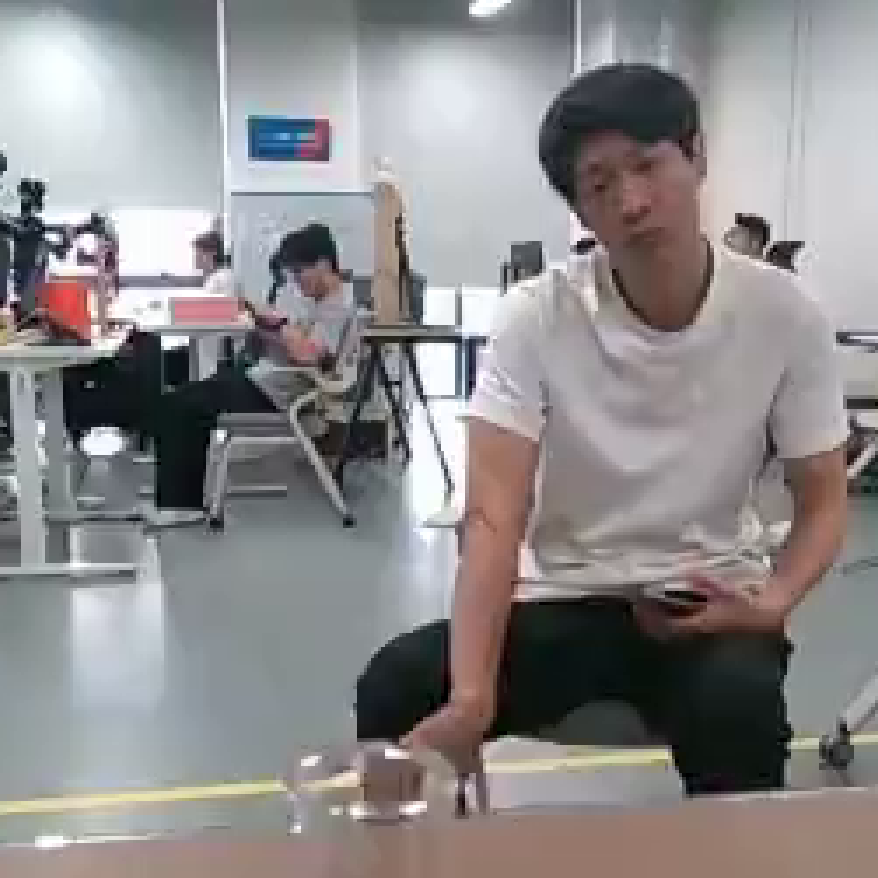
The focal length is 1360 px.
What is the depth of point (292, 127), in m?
6.536
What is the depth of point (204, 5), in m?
6.387
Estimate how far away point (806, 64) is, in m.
6.702
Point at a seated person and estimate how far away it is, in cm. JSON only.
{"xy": [638, 484], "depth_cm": 161.2}
